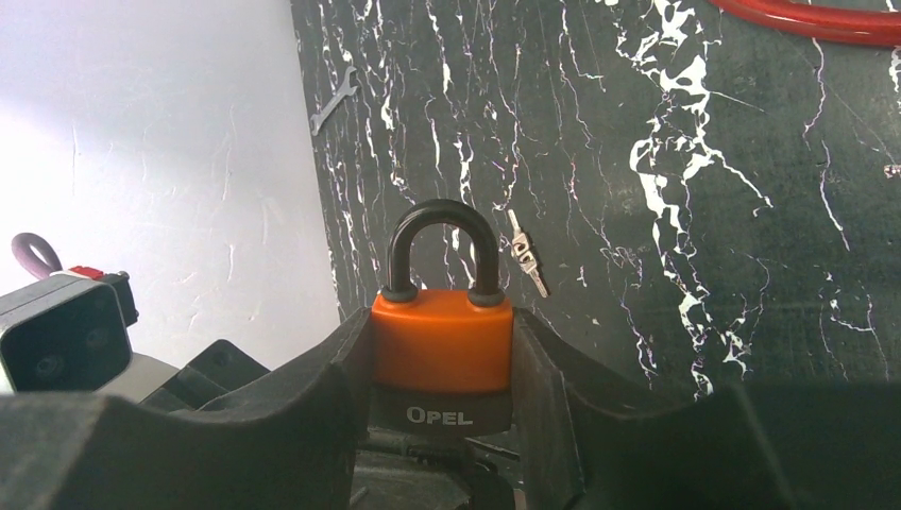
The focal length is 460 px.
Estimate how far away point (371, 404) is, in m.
0.14
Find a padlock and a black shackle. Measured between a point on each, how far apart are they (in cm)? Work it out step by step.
Padlock: pixel (442, 329), depth ≈ 13.0 cm
Black shackle: pixel (432, 211), depth ≈ 12.6 cm
Gap in the image plane ≈ 3.3 cm
Depth gap = 13.0 - 12.6 = 0.4 cm
Total distance = √(gap in the image plane² + depth gap²) = √(3.3² + 0.4²) = 3.3 cm
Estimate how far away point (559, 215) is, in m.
0.36
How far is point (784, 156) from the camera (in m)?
0.23
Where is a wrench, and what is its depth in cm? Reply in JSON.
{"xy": [345, 90], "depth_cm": 63.3}
